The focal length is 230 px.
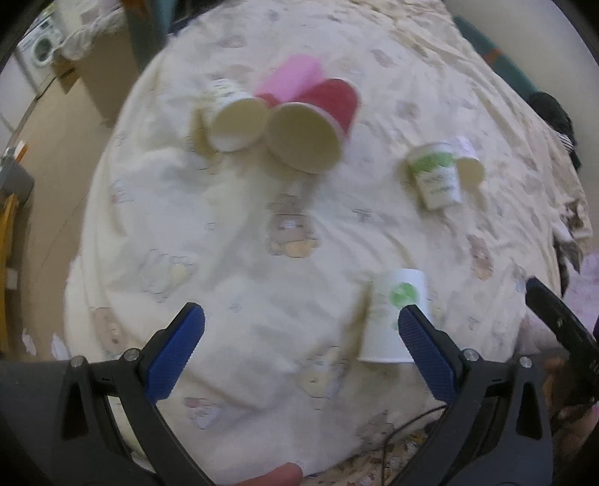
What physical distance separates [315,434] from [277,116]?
0.31 meters

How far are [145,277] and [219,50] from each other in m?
0.33

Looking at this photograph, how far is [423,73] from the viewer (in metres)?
0.39

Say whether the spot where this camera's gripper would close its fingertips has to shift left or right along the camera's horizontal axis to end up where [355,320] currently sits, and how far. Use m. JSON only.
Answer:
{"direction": "right", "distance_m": 0.052}

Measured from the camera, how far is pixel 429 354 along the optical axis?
7.4 cm

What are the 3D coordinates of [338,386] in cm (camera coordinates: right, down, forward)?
(3.6, 13.7, 18.4)

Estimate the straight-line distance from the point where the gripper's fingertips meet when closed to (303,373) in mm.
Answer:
87

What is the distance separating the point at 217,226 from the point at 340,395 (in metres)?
0.20

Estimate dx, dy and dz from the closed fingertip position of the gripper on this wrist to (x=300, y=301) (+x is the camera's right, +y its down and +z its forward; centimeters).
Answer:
(0.0, 1.9, 7.0)

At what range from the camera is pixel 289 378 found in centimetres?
16.5

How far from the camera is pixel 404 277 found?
0.19 meters

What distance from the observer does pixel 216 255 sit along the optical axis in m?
0.20

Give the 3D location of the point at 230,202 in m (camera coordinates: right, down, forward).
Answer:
(-0.072, -0.039, 0.225)

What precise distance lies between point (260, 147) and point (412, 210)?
204mm

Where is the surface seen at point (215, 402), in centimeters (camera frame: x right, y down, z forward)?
(-6.4, 12.2, 13.3)

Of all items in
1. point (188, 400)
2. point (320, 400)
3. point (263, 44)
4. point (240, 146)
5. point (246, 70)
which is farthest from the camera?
point (263, 44)

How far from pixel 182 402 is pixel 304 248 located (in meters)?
0.18

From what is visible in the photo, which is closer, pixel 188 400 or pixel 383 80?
pixel 188 400

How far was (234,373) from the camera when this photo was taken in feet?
0.48

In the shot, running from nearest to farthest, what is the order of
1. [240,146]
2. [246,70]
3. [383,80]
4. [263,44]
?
[240,146]
[246,70]
[263,44]
[383,80]

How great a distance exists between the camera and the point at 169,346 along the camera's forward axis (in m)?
0.07

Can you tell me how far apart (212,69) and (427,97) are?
0.40 m

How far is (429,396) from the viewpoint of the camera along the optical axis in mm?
193

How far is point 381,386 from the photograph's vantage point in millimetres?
193

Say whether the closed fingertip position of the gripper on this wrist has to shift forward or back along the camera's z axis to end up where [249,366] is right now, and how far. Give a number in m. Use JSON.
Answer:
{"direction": "forward", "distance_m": 0.025}

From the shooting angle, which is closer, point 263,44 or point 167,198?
point 167,198

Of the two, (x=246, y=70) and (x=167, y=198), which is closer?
(x=167, y=198)
